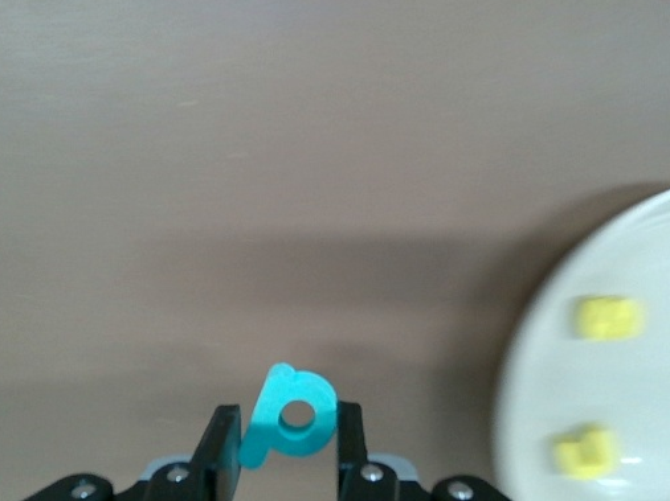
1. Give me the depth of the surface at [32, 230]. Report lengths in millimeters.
The z-distance from the camera to the surface at [32, 230] is 194 millimeters.
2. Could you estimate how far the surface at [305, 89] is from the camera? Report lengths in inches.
The camera is separated from the surface at [305, 89] by 7.8 inches.
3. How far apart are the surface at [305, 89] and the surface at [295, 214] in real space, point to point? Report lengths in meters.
Straight-line distance, the surface at [305, 89] to the surface at [295, 214]: 0.049 meters.
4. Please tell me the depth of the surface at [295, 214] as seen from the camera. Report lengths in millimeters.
The estimated depth of the surface at [295, 214] from the camera is 207 millimeters.
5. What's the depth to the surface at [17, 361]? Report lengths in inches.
The surface at [17, 361] sits 8.0 inches from the camera.
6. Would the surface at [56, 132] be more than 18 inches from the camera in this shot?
no
